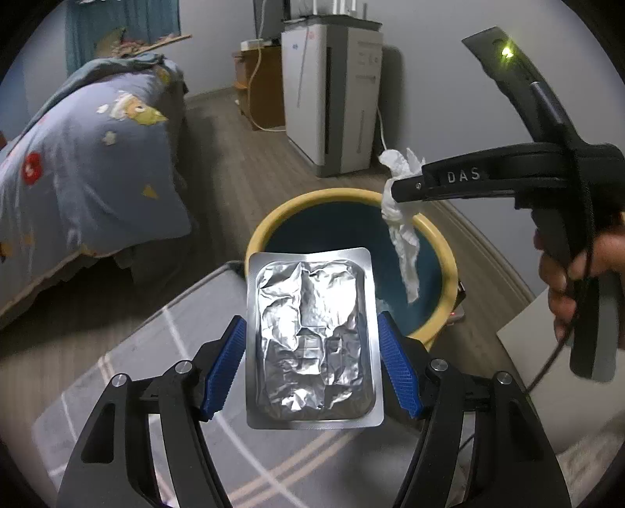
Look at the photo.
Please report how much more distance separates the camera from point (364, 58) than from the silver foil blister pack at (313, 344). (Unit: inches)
17.6 in
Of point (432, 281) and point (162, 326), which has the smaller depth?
point (162, 326)
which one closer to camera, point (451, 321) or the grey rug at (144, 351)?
the grey rug at (144, 351)
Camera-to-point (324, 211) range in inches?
14.4 in
